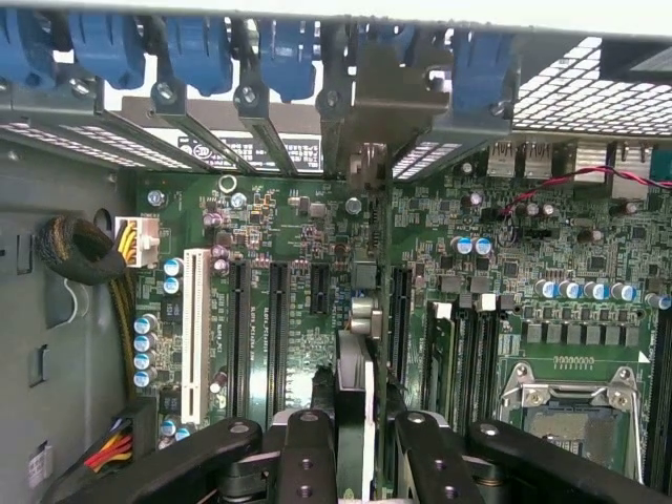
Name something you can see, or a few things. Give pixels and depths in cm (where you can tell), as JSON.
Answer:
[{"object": "motherboard", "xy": [314, 240], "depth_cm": 21.1}, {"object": "gpu", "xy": [355, 410]}]

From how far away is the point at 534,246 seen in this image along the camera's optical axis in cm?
21.3

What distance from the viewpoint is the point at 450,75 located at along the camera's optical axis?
0.09 meters

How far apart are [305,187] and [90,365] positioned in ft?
0.43

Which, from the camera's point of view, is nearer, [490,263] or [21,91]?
[21,91]

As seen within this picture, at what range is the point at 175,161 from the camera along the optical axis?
0.17m

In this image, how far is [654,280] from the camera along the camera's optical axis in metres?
0.21

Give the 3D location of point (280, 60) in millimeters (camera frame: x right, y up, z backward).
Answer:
(-12, 42, -88)

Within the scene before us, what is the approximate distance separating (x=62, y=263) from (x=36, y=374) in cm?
4.5

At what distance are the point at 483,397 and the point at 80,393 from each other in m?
0.19

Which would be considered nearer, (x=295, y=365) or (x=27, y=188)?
(x=27, y=188)

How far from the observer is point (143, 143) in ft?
0.46

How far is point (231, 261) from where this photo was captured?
0.680 ft

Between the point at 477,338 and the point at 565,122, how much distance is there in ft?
0.36

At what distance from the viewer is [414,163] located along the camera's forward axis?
15.5cm

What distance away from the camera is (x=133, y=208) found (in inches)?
8.39

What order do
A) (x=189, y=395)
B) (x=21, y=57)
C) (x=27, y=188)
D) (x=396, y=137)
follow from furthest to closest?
(x=189, y=395), (x=27, y=188), (x=396, y=137), (x=21, y=57)

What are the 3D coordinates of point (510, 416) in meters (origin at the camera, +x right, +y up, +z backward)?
(0.093, -0.084, -0.217)
